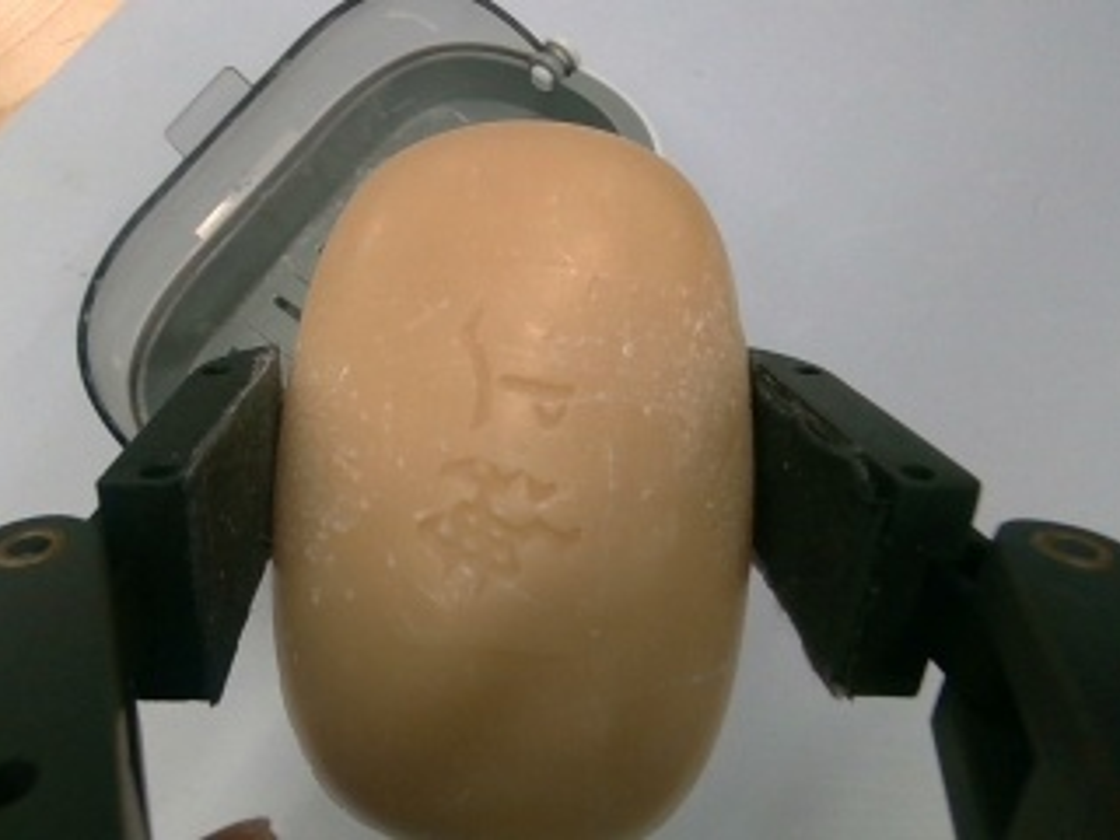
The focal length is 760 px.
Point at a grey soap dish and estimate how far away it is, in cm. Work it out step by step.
Pixel: (187, 264)
Edges: (86, 305), (544, 48)
Span in pixels = √((544 - 86)² + (305 - 48)²) = 525 px
Physical span ≈ 11.7 cm
Depth = focal length × physical span / span in pixels = 760 × 11.7 / 525 = 16.9 cm
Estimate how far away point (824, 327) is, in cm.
19.9
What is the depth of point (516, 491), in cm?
7.6
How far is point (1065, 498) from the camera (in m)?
0.187
